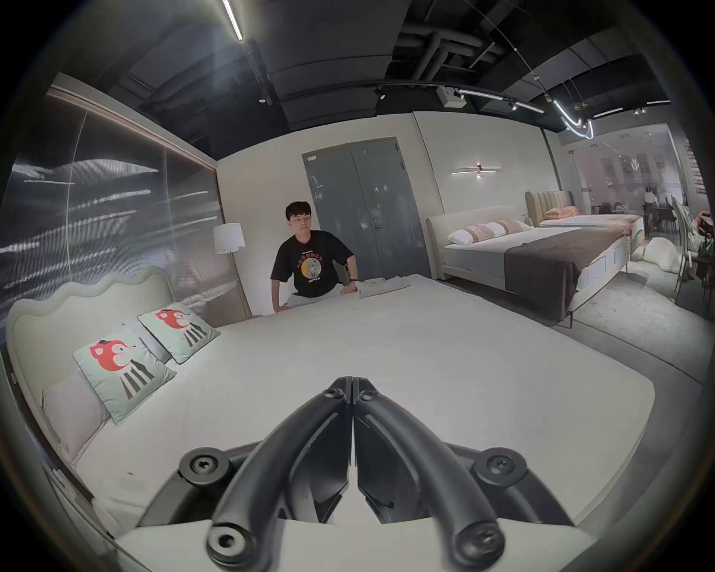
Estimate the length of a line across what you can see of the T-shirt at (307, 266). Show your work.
Actual size ≈ 51.5 cm
Opposite edges: (296, 288), (326, 231)
Apparent size = √((326 − 296)² + (288 − 231)²) = 64 px
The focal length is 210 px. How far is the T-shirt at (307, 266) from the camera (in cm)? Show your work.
Depth = focal length × actual size / apparent size = 210 × 51.5 / 64 = 169.0 cm
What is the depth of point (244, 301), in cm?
280.3
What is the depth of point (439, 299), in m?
0.890
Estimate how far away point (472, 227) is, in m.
2.566
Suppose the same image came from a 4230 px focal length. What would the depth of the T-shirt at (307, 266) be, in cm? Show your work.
Depth = focal length × actual size / apparent size = 4230 × 51.5 / 64 = 3403.8 cm
